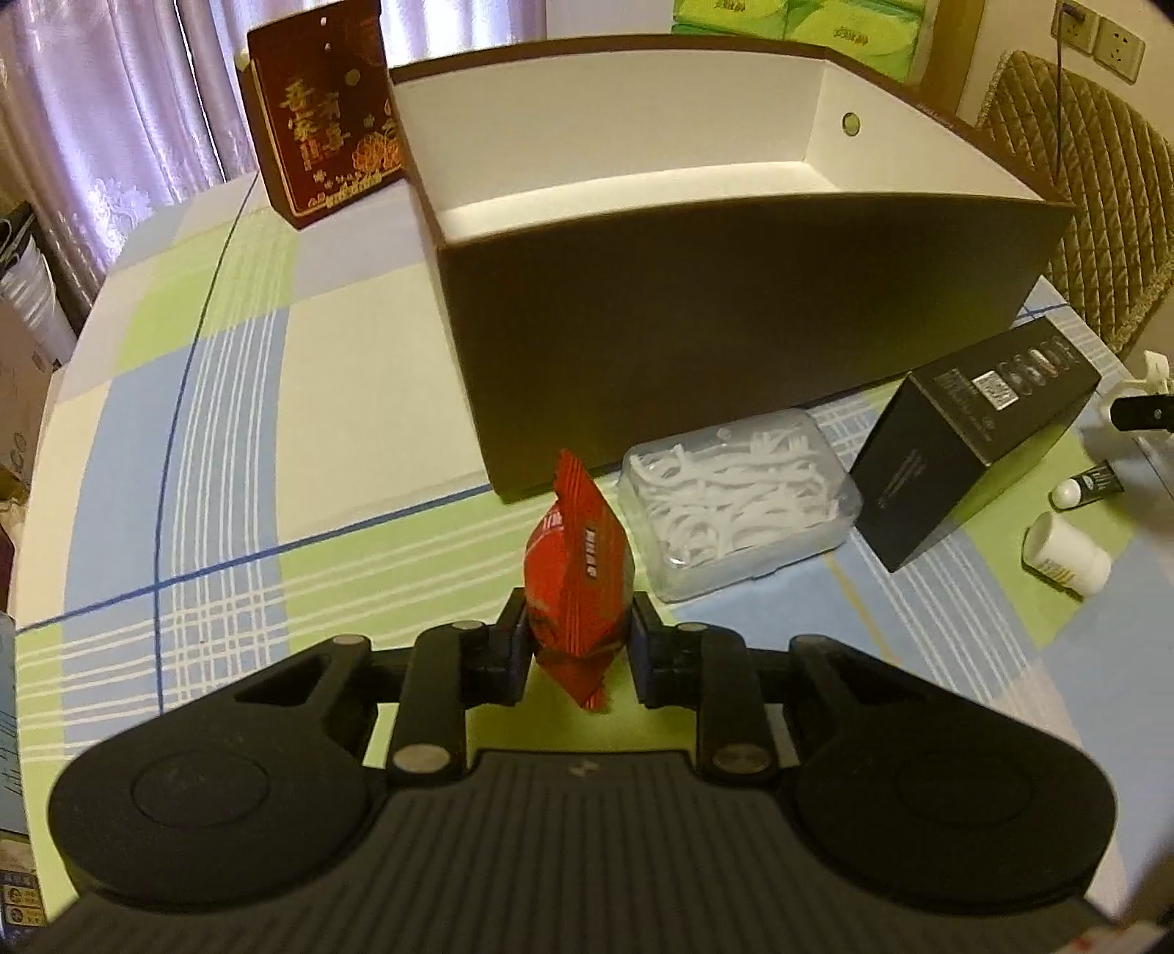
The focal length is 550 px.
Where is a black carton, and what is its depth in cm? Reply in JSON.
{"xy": [969, 439], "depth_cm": 14.3}
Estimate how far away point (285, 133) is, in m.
0.280
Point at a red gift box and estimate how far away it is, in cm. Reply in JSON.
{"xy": [323, 111], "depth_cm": 28.6}
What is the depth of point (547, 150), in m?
0.335
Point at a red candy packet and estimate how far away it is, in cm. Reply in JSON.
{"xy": [575, 579], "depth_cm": 11.5}
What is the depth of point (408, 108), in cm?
27.5
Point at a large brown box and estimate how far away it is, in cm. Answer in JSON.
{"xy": [734, 308], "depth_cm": 17.2}
